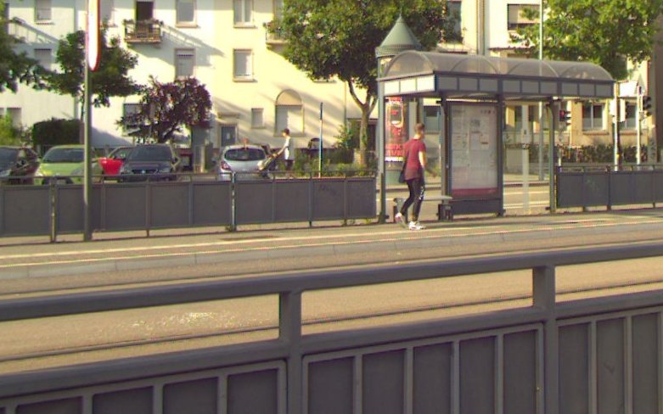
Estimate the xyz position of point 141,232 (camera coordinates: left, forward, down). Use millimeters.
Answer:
(2859, 12941, 348)

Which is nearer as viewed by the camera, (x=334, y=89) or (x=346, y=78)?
(x=346, y=78)

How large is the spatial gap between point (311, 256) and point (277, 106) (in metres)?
37.9

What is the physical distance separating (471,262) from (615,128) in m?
40.0

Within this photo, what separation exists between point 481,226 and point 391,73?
11.3 ft

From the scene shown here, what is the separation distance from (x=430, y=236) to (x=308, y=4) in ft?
87.7

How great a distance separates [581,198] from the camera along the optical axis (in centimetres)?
1786

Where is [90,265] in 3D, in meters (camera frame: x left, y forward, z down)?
(2.89, 10.38, 0.66)

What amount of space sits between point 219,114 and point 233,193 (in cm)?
3461

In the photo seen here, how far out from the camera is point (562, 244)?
1198cm

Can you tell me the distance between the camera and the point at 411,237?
40.9 feet

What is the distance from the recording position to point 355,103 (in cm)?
4838

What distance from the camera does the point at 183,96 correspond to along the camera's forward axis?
4170 centimetres

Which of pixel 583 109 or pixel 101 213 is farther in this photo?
pixel 583 109

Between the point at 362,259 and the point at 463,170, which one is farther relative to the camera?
the point at 463,170

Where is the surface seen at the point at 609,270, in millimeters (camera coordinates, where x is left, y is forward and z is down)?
(-3248, 9665, 708)

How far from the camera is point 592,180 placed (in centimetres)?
1810

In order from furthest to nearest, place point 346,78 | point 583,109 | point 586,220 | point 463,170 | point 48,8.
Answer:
point 583,109, point 48,8, point 346,78, point 463,170, point 586,220

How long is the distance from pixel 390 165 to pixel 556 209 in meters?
4.30

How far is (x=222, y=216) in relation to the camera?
1416 cm

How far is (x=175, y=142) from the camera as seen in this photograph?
4308 cm

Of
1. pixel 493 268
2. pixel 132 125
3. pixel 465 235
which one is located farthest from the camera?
pixel 132 125

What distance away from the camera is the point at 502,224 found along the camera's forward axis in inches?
523
